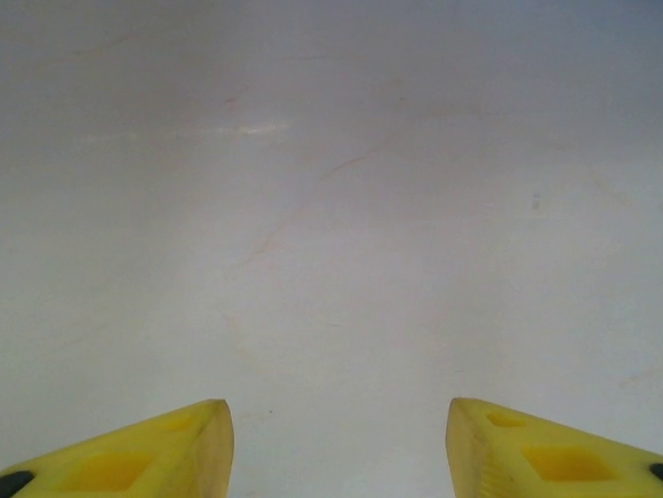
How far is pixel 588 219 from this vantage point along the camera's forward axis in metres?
0.20

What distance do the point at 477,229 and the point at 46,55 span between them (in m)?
0.17

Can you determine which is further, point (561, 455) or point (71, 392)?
point (71, 392)

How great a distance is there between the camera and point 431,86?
0.19 metres

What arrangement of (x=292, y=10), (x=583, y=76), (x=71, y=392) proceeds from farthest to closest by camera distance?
(x=583, y=76) → (x=292, y=10) → (x=71, y=392)

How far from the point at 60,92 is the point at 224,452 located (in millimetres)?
129

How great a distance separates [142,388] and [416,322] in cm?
9.6

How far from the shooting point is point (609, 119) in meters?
0.22

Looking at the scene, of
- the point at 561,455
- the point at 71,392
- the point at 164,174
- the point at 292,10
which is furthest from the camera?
the point at 292,10

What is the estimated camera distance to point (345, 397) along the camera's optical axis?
153 millimetres

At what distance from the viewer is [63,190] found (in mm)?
141

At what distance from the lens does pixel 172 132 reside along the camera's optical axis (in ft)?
0.51

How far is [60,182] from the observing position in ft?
0.47

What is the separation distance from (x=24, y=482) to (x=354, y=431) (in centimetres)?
10.8

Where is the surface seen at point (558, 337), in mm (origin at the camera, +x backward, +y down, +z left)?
(-184, 36, -94)

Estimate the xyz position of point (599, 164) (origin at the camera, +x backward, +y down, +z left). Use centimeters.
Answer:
(-21.3, -4.0, -12.8)

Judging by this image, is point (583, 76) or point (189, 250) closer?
point (189, 250)

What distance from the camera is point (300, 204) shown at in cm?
16.4

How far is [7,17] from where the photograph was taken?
0.15m

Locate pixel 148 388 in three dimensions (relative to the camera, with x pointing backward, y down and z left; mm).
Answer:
(-136, 43, 56)

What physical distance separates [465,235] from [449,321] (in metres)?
0.04

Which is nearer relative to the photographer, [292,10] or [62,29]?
[62,29]

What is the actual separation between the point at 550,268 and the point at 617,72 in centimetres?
12.1
